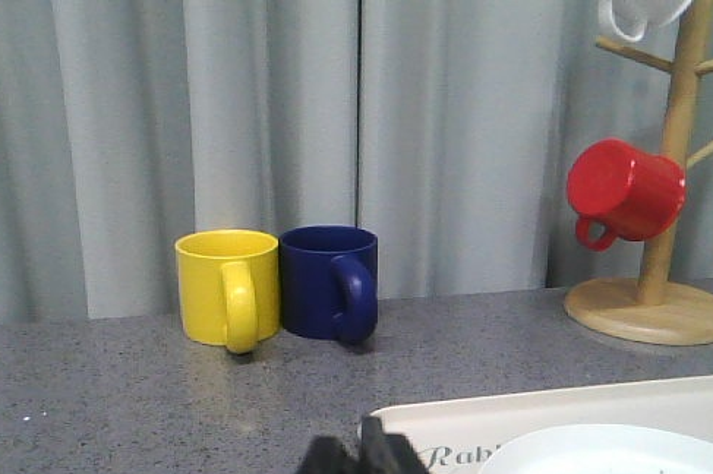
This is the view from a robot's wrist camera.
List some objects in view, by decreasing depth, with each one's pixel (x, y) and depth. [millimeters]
- dark blue mug: [327, 272]; 601 mm
- yellow mug: [229, 288]; 570 mm
- red mug: [617, 189]; 569 mm

